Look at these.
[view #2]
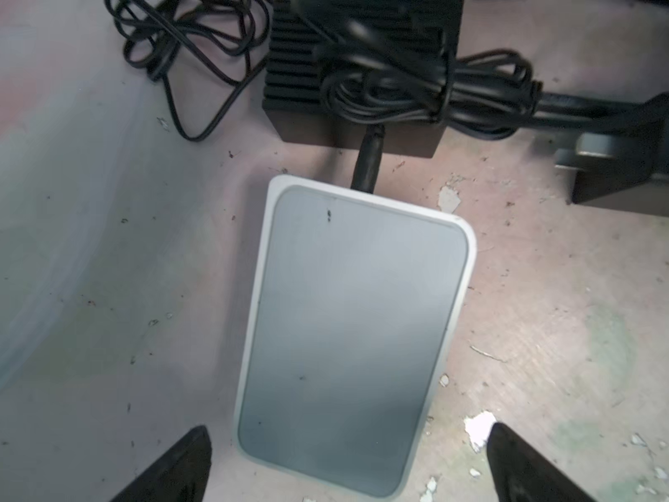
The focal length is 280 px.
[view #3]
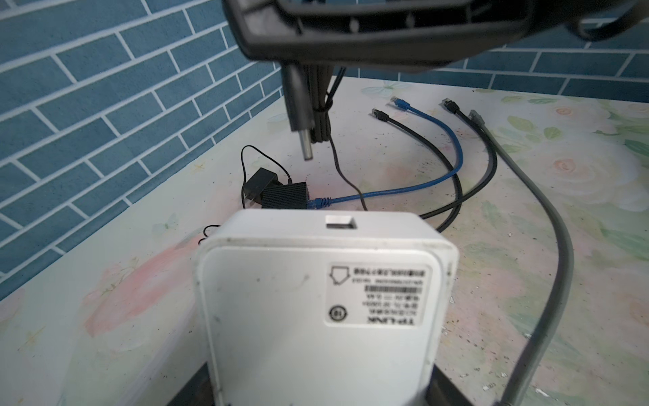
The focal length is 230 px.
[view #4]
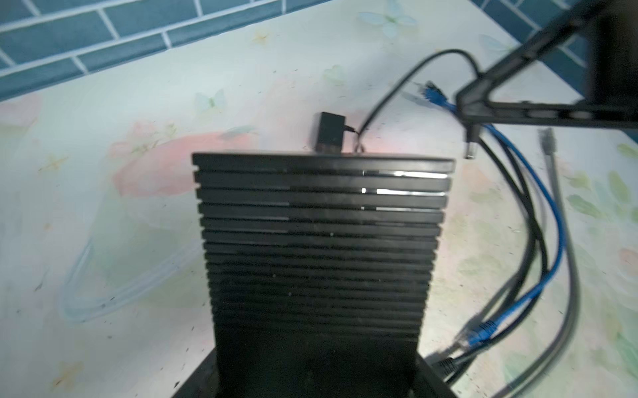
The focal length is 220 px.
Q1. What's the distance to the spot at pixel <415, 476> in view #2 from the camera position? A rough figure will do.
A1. roughly 119 millimetres

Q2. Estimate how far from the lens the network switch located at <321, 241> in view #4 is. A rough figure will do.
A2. roughly 59 millimetres

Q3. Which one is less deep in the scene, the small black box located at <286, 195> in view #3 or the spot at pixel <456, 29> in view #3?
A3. the spot at pixel <456, 29> in view #3

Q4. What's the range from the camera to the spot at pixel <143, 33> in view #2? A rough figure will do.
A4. roughly 136 millimetres

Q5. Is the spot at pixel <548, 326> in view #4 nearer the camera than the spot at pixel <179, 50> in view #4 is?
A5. yes

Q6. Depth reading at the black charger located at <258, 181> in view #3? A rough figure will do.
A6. roughly 368 millimetres

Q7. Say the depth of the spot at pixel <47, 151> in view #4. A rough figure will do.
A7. roughly 270 millimetres

